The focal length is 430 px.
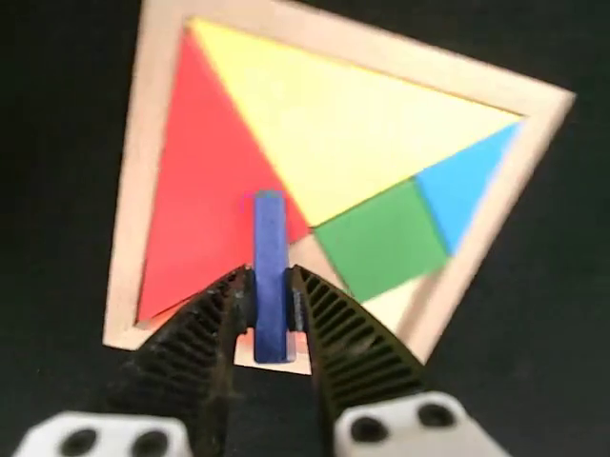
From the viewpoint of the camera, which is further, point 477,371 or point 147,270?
point 477,371

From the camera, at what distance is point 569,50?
0.134m

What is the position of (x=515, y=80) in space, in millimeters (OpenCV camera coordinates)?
(67, -44, 134)

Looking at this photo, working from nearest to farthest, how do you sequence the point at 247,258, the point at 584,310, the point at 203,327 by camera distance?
the point at 203,327 → the point at 247,258 → the point at 584,310

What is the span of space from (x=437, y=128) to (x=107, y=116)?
0.332ft

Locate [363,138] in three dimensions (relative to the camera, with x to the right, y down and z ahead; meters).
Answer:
(0.020, -0.027, 0.138)

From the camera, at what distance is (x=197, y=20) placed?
0.379ft

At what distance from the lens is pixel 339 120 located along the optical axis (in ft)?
0.441

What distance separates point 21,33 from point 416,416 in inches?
5.22

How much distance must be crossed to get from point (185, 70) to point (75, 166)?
46mm

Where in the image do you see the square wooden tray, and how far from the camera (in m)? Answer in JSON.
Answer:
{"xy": [131, 171], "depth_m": 0.132}

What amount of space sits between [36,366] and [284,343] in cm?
10.5

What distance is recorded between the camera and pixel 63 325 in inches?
6.21

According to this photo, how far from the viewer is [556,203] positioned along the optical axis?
0.158 m

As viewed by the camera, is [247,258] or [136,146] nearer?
[136,146]

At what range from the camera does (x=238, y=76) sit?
125 millimetres

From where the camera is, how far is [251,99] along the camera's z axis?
12.8 cm

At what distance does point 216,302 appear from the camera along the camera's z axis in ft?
0.378
